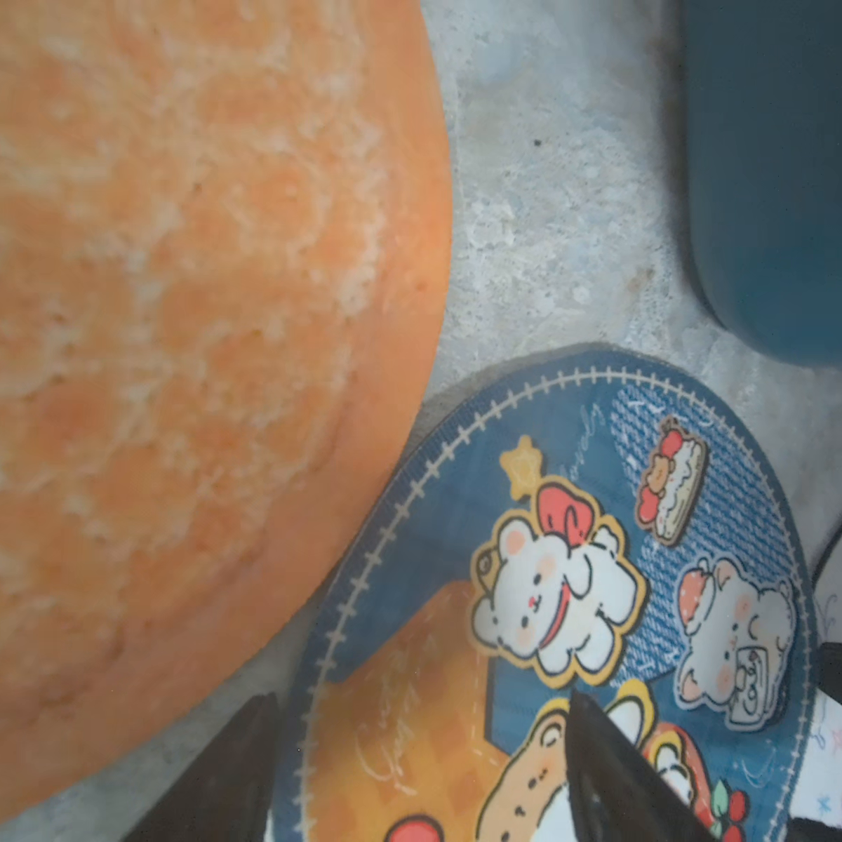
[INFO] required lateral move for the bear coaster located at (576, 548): right
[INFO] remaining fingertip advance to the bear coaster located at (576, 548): 3.1 centimetres
